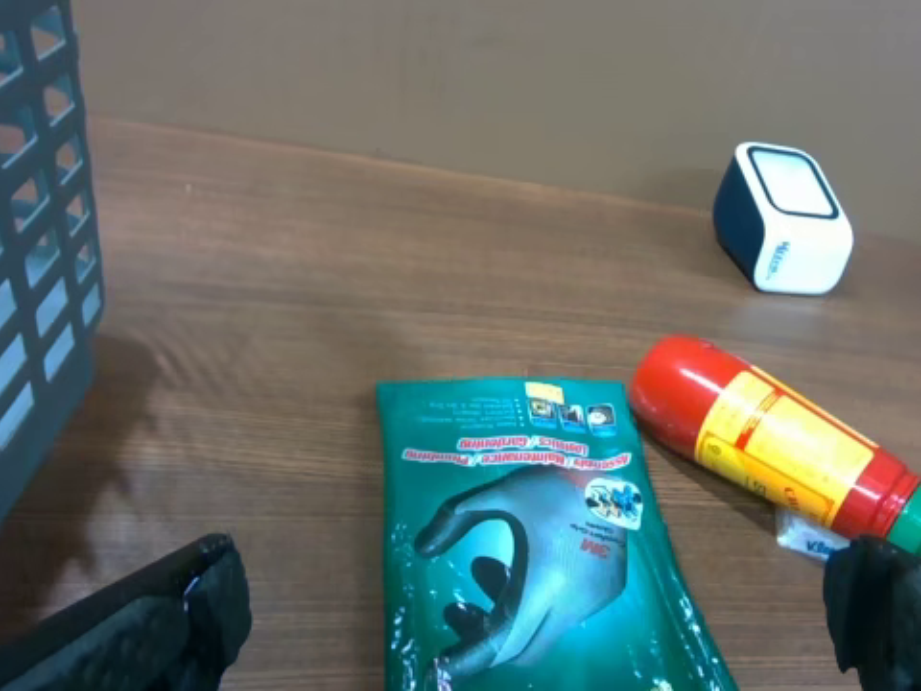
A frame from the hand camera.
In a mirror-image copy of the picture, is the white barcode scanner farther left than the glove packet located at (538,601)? yes
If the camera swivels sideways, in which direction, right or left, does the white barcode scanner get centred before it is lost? right
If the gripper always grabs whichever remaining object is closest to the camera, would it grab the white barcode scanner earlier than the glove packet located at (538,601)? no
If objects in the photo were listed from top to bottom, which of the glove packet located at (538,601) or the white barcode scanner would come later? the glove packet
